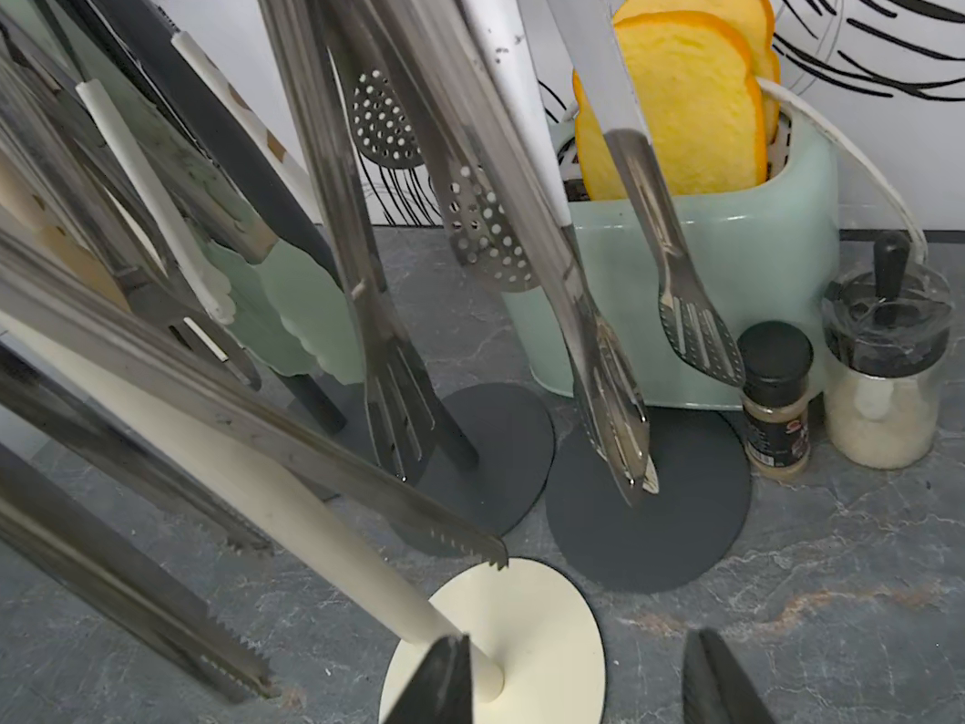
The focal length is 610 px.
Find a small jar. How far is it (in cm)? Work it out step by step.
Location: (772, 344)
Opposite edges: (742, 402), (810, 398)
Apparent size = √((810 - 742)² + (402 - 398)²) = 68 px
Actual size ≈ 3.6 cm
Distance = focal length × actual size / apparent size = 610 × 3.6 / 68 = 32.3 cm
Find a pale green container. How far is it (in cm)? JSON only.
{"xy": [760, 233], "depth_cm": 32.6}
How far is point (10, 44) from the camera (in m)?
0.220
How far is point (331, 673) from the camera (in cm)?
39.6
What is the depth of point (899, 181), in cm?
50.2
